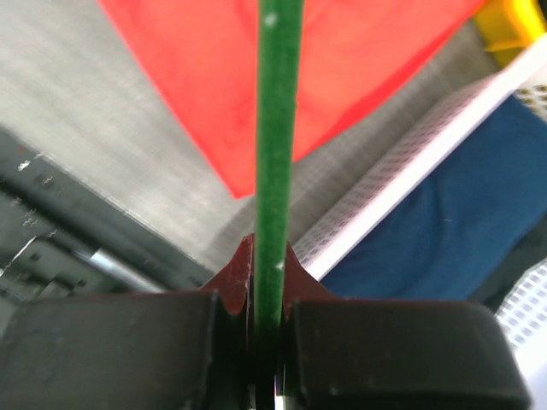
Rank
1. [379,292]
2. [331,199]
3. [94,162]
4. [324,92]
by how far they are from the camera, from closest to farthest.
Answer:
[379,292], [94,162], [324,92], [331,199]

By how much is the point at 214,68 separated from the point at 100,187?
13.1 centimetres

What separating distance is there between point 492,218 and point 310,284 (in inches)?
8.45

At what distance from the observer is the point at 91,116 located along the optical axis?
0.825 feet

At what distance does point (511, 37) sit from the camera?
0.954 feet

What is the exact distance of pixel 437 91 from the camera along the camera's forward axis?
12.86 inches

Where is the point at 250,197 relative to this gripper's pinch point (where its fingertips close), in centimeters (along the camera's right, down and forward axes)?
(-1.9, -2.4, 15.6)

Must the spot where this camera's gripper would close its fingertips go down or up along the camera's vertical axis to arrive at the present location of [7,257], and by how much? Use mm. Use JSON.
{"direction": "down", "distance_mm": 24}

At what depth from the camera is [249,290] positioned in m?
0.086

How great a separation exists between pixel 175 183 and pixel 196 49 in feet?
0.349

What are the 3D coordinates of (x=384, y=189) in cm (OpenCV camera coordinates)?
(7.7, -1.1, 23.4)

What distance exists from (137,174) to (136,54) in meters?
0.091

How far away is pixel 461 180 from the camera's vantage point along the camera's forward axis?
247mm

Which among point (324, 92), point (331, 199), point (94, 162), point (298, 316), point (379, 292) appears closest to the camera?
point (298, 316)

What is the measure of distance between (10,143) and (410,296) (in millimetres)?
318

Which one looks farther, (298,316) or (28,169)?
(28,169)

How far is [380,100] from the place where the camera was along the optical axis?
0.306m

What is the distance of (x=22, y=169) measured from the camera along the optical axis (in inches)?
10.42

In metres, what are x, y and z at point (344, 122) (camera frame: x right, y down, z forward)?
(0.062, -0.074, 0.301)

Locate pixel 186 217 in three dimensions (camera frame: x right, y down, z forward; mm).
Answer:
(-78, 11, 295)

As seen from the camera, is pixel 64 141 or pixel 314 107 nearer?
pixel 64 141

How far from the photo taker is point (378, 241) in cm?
24.6

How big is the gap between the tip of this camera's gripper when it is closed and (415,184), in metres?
0.130

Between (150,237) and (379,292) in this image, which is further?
(150,237)

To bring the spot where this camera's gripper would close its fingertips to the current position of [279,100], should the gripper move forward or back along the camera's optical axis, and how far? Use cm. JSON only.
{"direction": "back", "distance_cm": 10.2}

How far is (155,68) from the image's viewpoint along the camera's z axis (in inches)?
9.63

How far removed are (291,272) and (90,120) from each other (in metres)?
0.227
